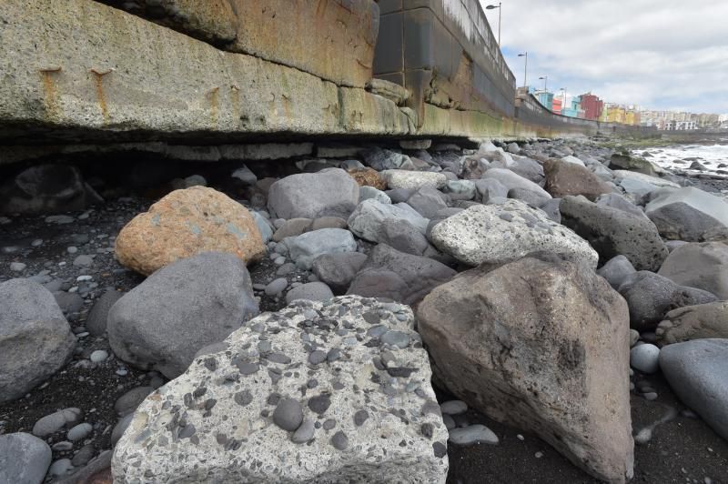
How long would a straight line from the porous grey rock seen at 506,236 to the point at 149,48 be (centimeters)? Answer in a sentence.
The 3D distance between the porous grey rock seen at 506,236 and the point at 149,48 comes to 133.7 cm.
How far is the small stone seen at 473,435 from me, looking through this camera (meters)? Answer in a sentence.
In camera coordinates, the small stone seen at 473,435 has a depth of 1.086 m.
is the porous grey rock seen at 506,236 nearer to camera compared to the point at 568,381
no
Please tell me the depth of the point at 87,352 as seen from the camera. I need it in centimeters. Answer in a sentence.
The range from the camera to the point at 87,352 is 128.9 cm.
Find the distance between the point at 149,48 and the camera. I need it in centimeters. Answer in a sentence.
From the lens, the point at 149,48 is about 158.4 cm away.
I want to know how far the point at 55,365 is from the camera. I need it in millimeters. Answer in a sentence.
The point at 55,365 appears at a camera distance of 1208 mm.
